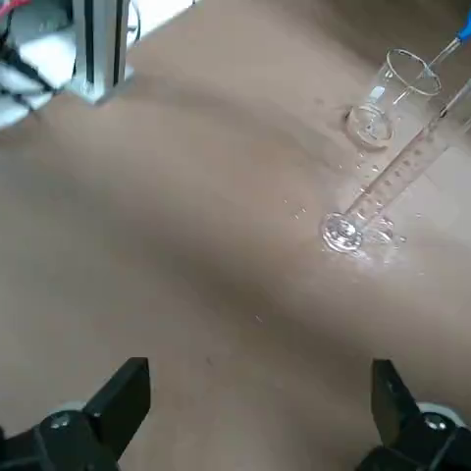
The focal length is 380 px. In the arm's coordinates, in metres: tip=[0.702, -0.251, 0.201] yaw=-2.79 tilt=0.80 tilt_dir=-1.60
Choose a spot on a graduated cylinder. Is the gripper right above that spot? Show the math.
Graduated cylinder: at (400, 167)
Going straight down, the gripper lands at: (190, 431)
Gap right in the image ≈ 0.171 m
Gap up in the image ≈ 0.251 m
Image right, in the arm's axes = (cos(yaw), sin(yaw)) = (cos(-2.79), sin(-2.79)) = (-0.939, -0.344)
Image up, in the arm's axes = (-sin(yaw), cos(yaw)) = (0.344, -0.939)
Move = gap right × image right + gap up × image up = 0.171 × (-0.939, -0.344) + 0.251 × (0.344, -0.939) = (-0.074, -0.295) m
Target = tip + move = (0.702, -0.251) + (-0.074, -0.295) = (0.628, -0.546) m
Distance to move = √((-0.074)² + (-0.295)²) = 0.304 m
Lined up (within 0.02 m)? 0.304 ≥ 0.02, so no
